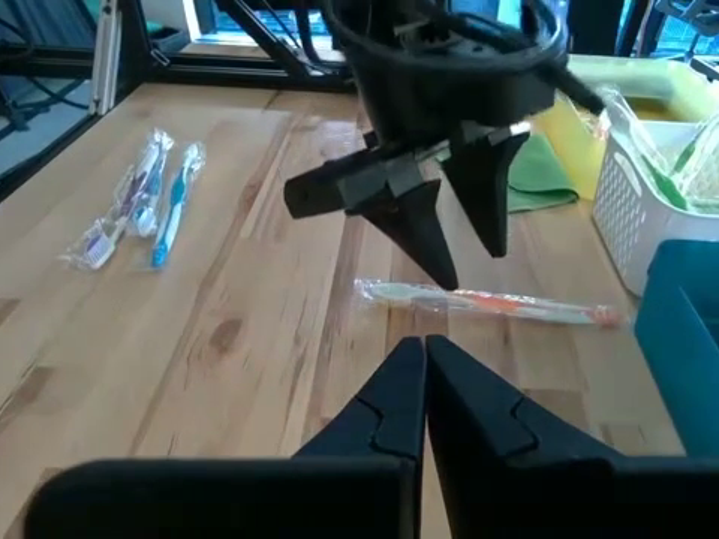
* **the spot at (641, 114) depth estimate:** 24.4 inches
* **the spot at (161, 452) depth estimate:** 10.7 inches
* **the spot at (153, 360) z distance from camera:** 12.6 inches
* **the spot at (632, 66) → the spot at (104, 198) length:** 26.0 inches
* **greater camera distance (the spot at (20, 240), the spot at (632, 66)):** the spot at (632, 66)
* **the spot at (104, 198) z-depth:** 18.3 inches
